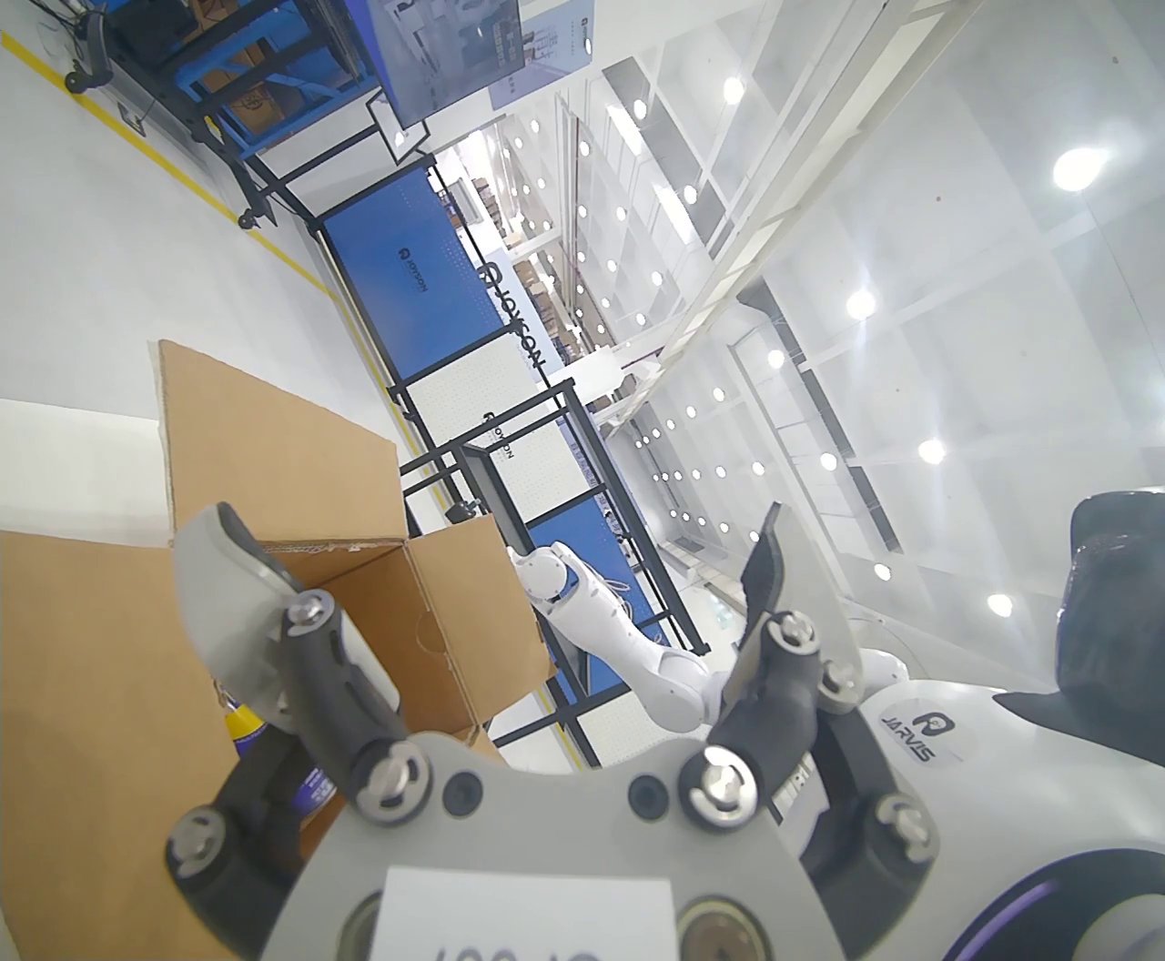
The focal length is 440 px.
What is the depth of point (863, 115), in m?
3.81
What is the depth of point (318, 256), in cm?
313.7
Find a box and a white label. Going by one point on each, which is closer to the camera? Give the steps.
Box: at (115, 739), depth ≈ 14.3 cm
White label: at (920, 725), depth ≈ 39.7 cm
Depths: 14.3 < 39.7
Answer: box
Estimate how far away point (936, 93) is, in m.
3.30
